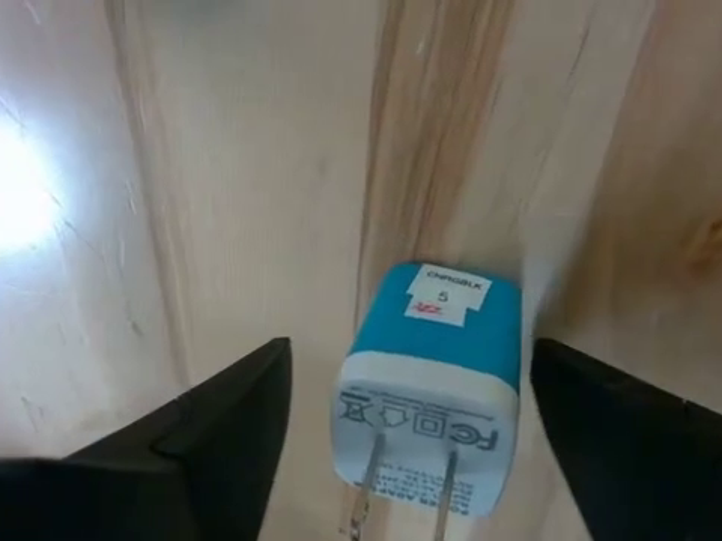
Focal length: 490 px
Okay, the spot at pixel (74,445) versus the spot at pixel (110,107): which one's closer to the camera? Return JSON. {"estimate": "spot at pixel (110,107)"}
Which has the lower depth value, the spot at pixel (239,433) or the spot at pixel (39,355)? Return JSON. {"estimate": "spot at pixel (239,433)"}
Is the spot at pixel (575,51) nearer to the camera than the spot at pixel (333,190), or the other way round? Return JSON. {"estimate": "spot at pixel (575,51)"}
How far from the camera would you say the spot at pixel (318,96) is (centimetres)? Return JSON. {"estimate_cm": 9.7}
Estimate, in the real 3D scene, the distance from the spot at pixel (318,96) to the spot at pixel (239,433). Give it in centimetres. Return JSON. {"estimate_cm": 6.4}
